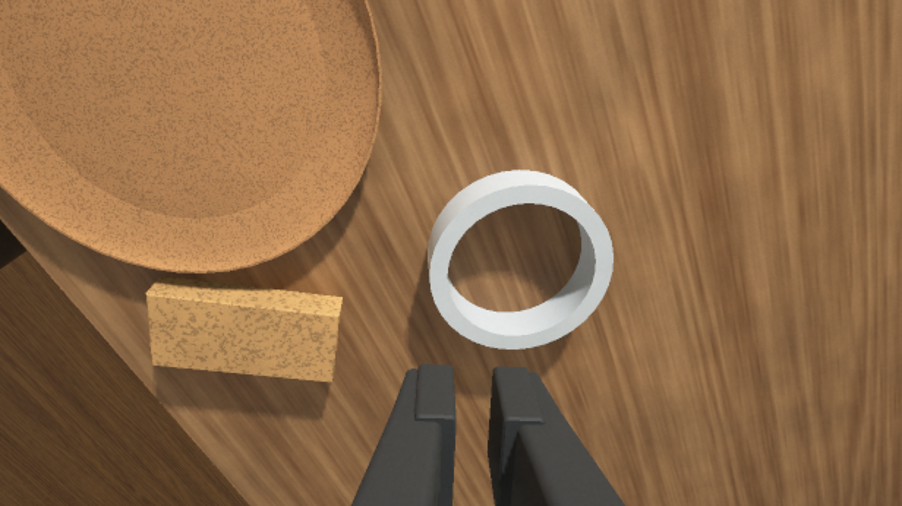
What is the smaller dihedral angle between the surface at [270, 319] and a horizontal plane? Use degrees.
0 degrees.

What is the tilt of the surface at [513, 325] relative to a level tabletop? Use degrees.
90 degrees.

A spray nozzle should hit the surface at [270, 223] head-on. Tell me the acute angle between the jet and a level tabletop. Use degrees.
73 degrees.

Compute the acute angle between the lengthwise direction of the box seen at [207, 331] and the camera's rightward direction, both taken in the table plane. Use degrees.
10 degrees.

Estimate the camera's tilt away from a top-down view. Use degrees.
26 degrees.

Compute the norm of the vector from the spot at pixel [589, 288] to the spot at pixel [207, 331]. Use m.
0.202 m.

